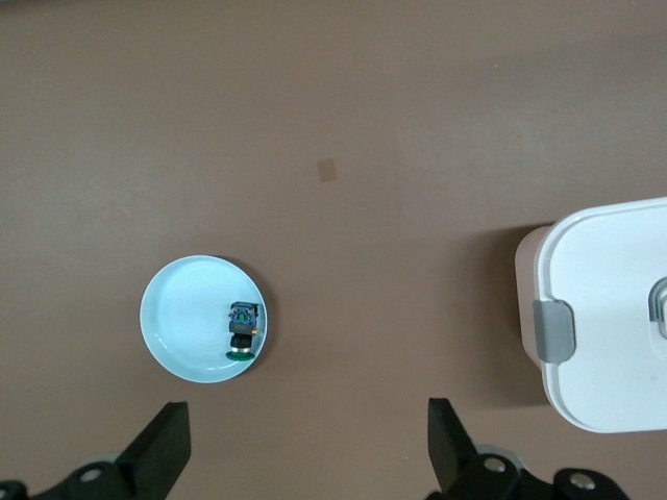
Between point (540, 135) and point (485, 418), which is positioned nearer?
point (540, 135)

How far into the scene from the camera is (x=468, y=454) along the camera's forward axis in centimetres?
11.3

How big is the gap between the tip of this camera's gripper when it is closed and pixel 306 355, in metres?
0.431

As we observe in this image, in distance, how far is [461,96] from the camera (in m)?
0.542

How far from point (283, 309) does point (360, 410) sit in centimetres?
18.5

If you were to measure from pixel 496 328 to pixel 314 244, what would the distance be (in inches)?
11.11

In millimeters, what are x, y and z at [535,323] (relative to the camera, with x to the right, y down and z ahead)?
(210, 73, 425)

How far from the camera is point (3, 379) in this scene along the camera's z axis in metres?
0.618

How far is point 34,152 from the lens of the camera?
58.5cm

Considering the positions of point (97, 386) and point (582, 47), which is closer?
point (582, 47)

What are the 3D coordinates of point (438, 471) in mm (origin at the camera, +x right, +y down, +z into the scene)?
(34, 72, 134)

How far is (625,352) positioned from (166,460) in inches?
17.60

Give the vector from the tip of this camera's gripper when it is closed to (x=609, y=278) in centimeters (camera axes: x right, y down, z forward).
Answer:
(28.3, -3.8, 23.7)

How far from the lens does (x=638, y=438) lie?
564 mm

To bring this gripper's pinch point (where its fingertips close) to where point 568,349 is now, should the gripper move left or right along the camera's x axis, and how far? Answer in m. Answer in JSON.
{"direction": "right", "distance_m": 0.246}

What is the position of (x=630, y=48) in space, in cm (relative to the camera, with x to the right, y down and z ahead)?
(38.4, -27.0, 52.5)

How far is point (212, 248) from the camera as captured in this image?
1.905ft

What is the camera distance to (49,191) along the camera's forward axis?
1.932ft

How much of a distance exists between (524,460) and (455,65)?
56.5cm

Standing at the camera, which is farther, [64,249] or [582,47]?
[64,249]

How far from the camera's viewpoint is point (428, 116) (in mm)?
547

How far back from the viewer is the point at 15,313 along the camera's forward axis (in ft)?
1.994

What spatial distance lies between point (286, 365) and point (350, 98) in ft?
1.273

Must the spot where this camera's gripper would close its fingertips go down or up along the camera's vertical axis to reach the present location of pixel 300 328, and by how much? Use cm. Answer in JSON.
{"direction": "down", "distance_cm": 4.4}

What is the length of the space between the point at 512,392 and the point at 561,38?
1.596 ft
